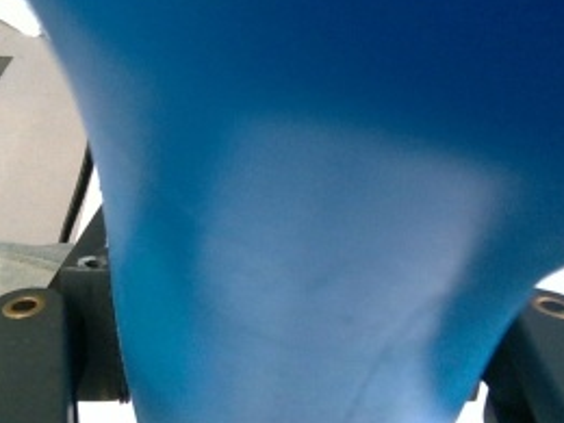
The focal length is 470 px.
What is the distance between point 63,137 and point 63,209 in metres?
0.271

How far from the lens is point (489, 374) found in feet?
0.265

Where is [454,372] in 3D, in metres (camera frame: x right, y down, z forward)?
(0.025, 0.023, 0.074)

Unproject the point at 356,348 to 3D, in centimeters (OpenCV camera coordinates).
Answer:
(1.0, 1.8, 6.5)

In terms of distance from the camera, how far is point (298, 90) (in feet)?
0.141

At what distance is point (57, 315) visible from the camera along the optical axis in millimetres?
73

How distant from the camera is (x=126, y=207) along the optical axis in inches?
2.27

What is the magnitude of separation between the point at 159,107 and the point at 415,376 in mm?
52

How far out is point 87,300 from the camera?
0.081 meters

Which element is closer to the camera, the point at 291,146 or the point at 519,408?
the point at 291,146

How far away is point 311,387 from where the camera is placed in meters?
0.070

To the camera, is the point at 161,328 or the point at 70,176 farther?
the point at 70,176

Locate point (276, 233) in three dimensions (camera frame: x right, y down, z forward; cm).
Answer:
(-0.1, 0.2, 5.4)

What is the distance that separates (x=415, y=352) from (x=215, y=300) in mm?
28

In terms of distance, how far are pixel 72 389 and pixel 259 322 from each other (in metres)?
0.027

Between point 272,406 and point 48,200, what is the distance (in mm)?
1155

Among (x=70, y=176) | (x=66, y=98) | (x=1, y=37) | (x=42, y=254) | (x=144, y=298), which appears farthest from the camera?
(x=1, y=37)

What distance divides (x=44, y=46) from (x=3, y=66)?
0.168 metres

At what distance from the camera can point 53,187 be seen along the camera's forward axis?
1109mm

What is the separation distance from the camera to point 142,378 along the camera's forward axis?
78 millimetres

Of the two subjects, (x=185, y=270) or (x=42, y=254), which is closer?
(x=185, y=270)

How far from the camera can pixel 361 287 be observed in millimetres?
58

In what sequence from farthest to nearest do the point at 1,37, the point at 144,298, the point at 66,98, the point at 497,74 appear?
the point at 1,37 → the point at 66,98 → the point at 144,298 → the point at 497,74
